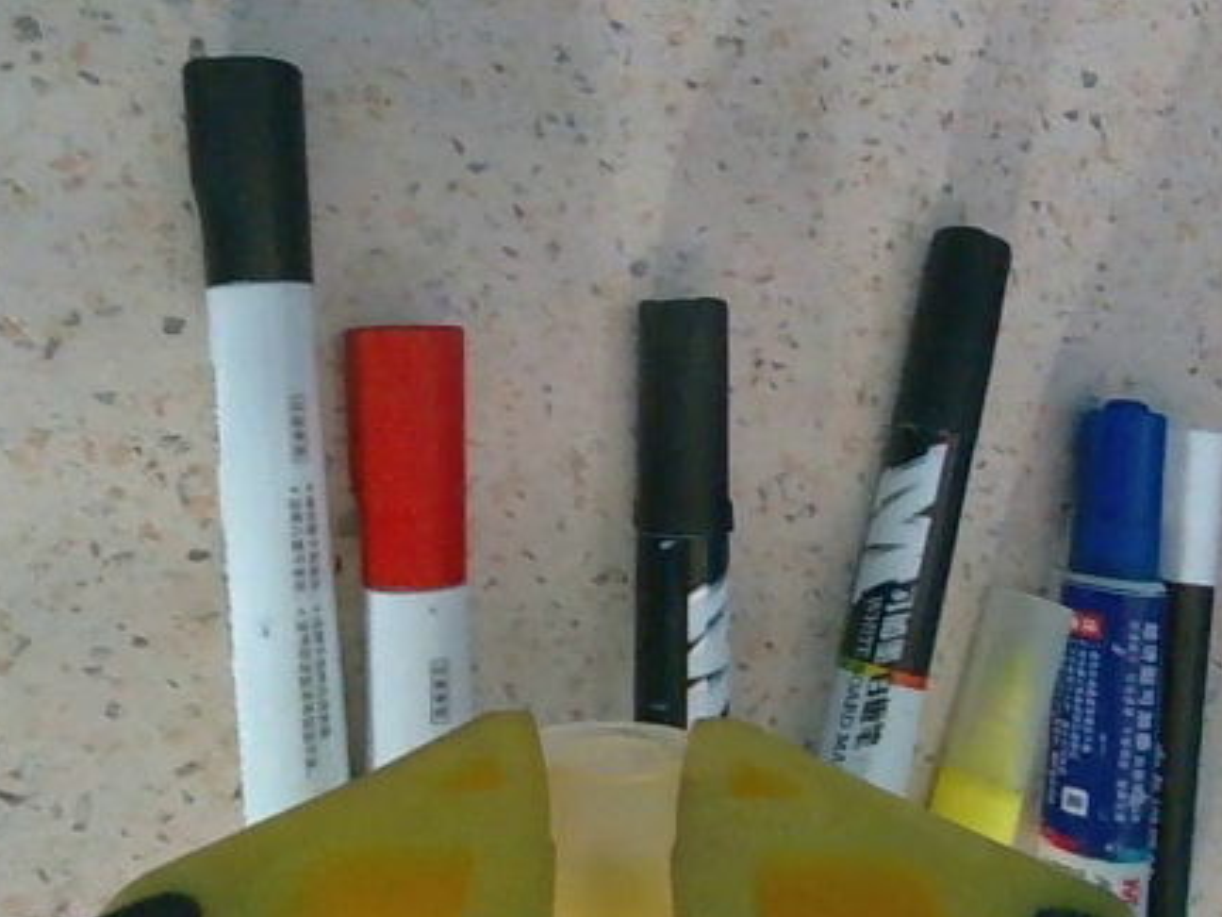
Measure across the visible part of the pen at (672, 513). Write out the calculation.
True size ~ 1.5 cm
Edges: (635, 513), (731, 513)
Apparent size = 731 - 635 = 96 px
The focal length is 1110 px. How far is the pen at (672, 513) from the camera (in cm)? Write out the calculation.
Distance from the camera = focal length * true size / apparent size = 1110 * 1.5 / 96 = 17.3 cm
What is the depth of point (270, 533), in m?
0.149
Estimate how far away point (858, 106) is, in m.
0.203
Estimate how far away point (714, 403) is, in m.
0.177
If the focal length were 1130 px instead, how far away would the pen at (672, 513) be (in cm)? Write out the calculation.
Distance from the camera = focal length * true size / apparent size = 1130 * 1.5 / 96 = 17.7 cm
